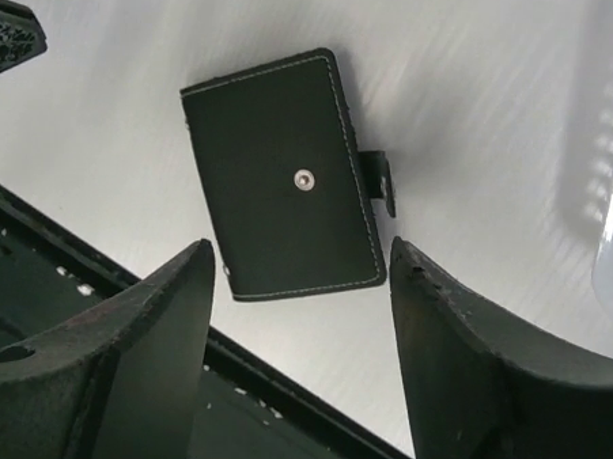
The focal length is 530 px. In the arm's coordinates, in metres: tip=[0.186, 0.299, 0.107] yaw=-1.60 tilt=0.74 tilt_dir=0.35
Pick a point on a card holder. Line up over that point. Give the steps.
Card holder: pixel (275, 144)
Spot straight below the gripper: (364, 194)
Error right in the picture: about -0.039 m
Error up in the picture: about 0.020 m
Picture right, in the arm's axes = (cos(yaw), sin(yaw)) = (cos(-1.60), sin(-1.60)) = (-0.029, -1.000)
Picture up, in the arm's axes = (-sin(yaw), cos(yaw)) = (1.000, -0.029)
Move = error right * picture right + error up * picture up = -0.039 * (-0.029, -1.000) + 0.020 * (1.000, -0.029) = (0.021, 0.038) m
Target = tip + move = (0.186, 0.299) + (0.021, 0.038) = (0.207, 0.337) m
Length of the move = sqrt(0.021^2 + 0.038^2) = 0.043 m
Lined up before moving (within 0.02 m)? 0.043 >= 0.02, so no
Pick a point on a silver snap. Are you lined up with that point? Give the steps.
Silver snap: pixel (305, 181)
Spot straight below the gripper: (364, 194)
Error right in the picture: about -0.025 m
Error up in the picture: about 0.004 m
Picture right, in the arm's axes = (cos(yaw), sin(yaw)) = (cos(-1.60), sin(-1.60)) = (-0.029, -1.000)
Picture up, in the arm's axes = (-sin(yaw), cos(yaw)) = (1.000, -0.029)
Move = error right * picture right + error up * picture up = -0.025 * (-0.029, -1.000) + 0.004 * (1.000, -0.029) = (0.005, 0.025) m
Target = tip + move = (0.186, 0.299) + (0.005, 0.025) = (0.191, 0.324) m
Length of the move = sqrt(0.005^2 + 0.025^2) = 0.025 m
Lined up (within 0.02 m)? 0.025 >= 0.02, so no
